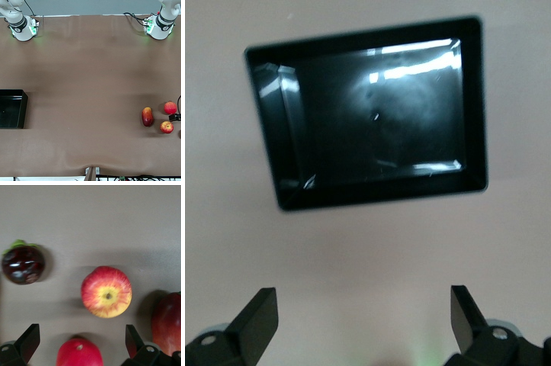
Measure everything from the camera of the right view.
1. Can you tell me whether the point at <202, 130> or the point at <360, 336> is closer to the camera?
Options: the point at <360, 336> | the point at <202, 130>
the point at <202, 130>
2. Estimate the distance from the camera to the point at <325, 158>.
Options: 25.6 centimeters | 37.4 centimeters | 54.4 centimeters | 79.3 centimeters
54.4 centimeters
3. By how much does the camera's distance to the point at <200, 325> exceed its distance to the point at <384, 90>?
Options: 18.1 centimeters | 71.9 centimeters | 36.1 centimeters
18.1 centimeters
